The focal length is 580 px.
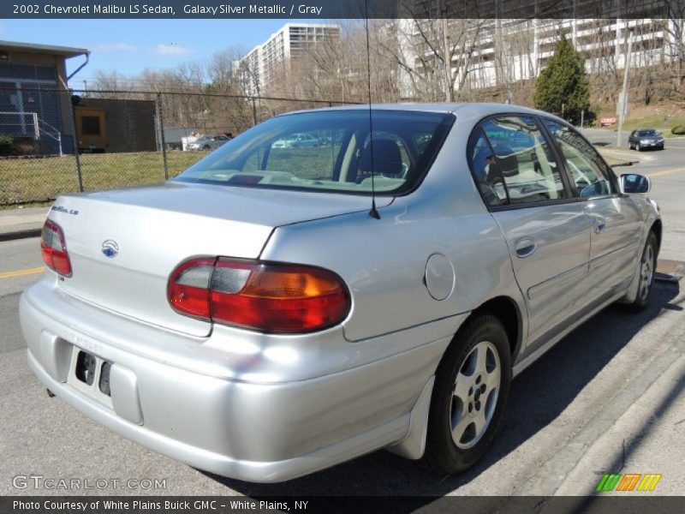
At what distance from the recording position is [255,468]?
1.87m

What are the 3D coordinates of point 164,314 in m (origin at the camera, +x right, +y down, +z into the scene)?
(-0.64, 0.21, 2.09)

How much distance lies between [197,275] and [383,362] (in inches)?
28.2

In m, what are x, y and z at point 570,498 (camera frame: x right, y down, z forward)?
(0.96, 1.01, 2.42)

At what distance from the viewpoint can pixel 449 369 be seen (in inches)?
92.8

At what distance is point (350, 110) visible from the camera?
3277 millimetres

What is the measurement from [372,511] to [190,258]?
4.26 ft

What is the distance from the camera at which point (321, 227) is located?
202 centimetres

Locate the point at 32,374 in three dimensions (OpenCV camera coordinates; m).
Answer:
(-2.01, 0.76, 3.73)

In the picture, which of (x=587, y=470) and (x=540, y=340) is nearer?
(x=587, y=470)

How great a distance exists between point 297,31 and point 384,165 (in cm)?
328

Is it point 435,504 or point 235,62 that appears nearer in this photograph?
point 435,504

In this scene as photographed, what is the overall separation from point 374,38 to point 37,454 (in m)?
26.1

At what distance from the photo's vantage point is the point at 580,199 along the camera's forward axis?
137 inches

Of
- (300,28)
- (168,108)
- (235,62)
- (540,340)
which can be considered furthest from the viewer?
(235,62)

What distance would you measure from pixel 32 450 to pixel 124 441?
0.43 metres

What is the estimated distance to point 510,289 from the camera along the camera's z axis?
2682 millimetres

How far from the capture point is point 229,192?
2.54m

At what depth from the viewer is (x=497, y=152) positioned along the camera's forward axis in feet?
9.87

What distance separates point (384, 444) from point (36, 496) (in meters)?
1.54

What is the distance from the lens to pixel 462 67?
92.3 ft

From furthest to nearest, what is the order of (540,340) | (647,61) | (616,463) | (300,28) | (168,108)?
(647,61) > (168,108) > (300,28) > (540,340) > (616,463)
